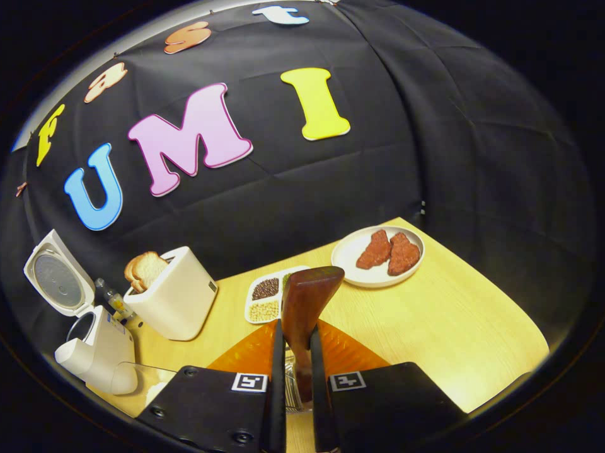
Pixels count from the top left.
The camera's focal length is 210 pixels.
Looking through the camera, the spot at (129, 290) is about 30 centimetres away.
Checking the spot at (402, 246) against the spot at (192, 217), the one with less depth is the spot at (402, 246).
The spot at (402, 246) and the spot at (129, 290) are 61 centimetres apart.
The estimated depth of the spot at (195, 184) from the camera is 54 centimetres.
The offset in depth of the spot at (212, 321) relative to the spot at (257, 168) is -17 centimetres.
